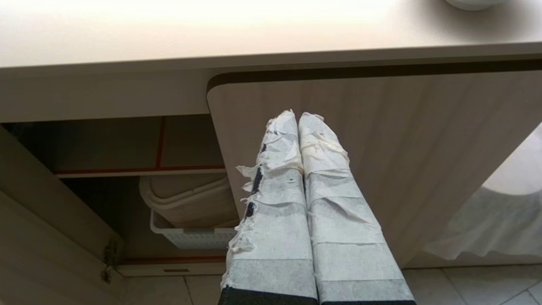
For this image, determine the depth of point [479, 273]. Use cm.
Depth: 113.3 cm.
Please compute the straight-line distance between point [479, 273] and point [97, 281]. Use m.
Somewhere around 1.085 m.
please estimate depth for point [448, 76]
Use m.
Around 0.396 m.
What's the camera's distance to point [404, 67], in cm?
About 39.2 cm.
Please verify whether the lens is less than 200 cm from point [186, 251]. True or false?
true
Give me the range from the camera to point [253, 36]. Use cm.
37.8 cm.
